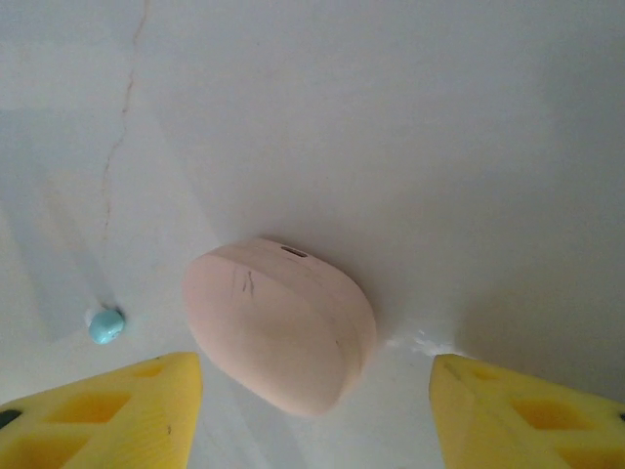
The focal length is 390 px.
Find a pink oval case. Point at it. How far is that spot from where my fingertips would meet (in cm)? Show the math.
Where the fingertips would meet: pixel (316, 371), depth ≈ 9.4 cm
Pink oval case: pixel (278, 318), depth ≈ 9.7 cm
Ahead = object depth - fingertip depth = 9.7 - 9.4 = 0.3 cm
Right of the fingertips ≈ -0.9 cm
Down from the fingertips ≈ -1.3 cm
Total distance = sqrt(ahead^2 + right^2 + down^2) = sqrt(0.3^2 + (-0.9)^2 + (-1.3)^2) = 1.6 cm
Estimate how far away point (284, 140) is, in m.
0.110
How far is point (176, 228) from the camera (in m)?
0.153
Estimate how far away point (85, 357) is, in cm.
25.7
